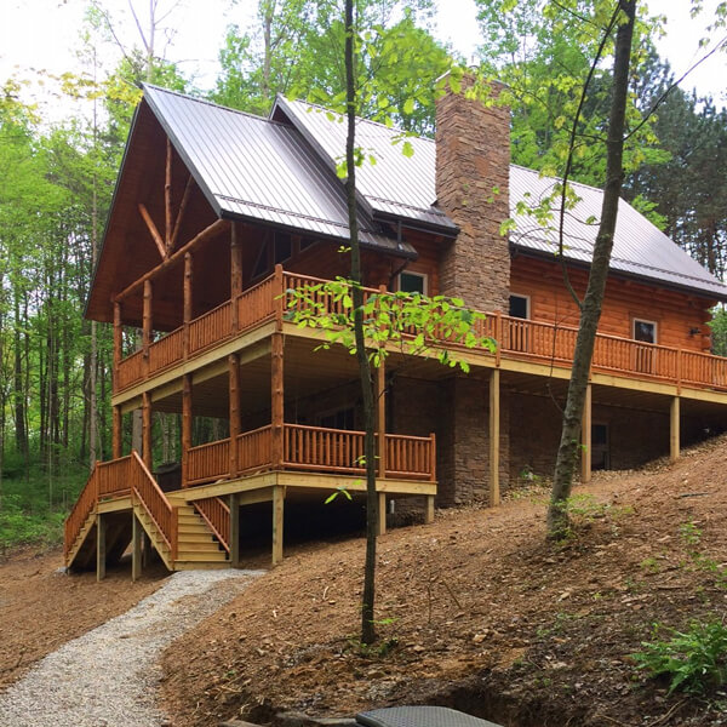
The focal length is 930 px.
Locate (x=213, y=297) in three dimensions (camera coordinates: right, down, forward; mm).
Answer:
(-4186, -1847, 25953)

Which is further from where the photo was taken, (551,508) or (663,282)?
(663,282)

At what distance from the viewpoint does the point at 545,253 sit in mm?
21922

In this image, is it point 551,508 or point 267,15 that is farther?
point 267,15

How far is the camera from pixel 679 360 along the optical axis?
73.1 ft

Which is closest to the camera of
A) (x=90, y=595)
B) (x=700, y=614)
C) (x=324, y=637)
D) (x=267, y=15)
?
(x=700, y=614)

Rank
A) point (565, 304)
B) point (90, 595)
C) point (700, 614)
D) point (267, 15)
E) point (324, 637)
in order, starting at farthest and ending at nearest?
point (267, 15)
point (565, 304)
point (90, 595)
point (324, 637)
point (700, 614)

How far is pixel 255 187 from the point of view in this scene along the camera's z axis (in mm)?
19250

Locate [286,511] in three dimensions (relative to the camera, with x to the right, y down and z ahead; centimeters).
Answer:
(-180, 347, 2172)

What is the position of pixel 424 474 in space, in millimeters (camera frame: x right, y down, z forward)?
(1187, 2151, 18000)

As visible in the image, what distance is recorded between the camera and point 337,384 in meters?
21.8

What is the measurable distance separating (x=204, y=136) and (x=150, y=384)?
598 cm

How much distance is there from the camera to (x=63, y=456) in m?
35.8

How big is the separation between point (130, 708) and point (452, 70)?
22.5 ft

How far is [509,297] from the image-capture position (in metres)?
21.7

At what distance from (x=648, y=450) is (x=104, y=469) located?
13.8m

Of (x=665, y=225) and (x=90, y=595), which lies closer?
(x=90, y=595)

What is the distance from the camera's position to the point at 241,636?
416 inches

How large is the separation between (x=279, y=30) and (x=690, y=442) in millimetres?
21318

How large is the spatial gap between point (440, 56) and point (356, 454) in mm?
10500

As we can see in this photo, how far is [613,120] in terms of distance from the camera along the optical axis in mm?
10469

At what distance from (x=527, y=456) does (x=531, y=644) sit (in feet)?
47.3

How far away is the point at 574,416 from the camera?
1028 cm
